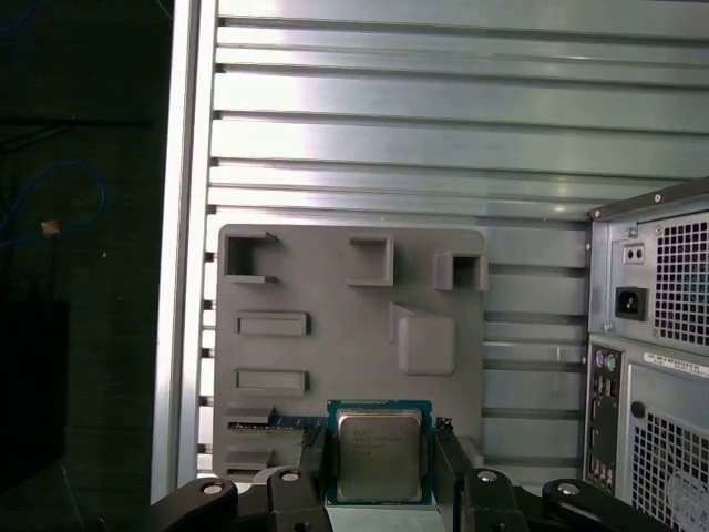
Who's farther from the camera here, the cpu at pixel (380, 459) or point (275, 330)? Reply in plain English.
Point (275, 330) is further.
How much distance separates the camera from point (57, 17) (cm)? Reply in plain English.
123.0 centimeters or so.
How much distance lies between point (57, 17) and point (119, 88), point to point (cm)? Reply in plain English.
Straight line: 26.8 centimeters.
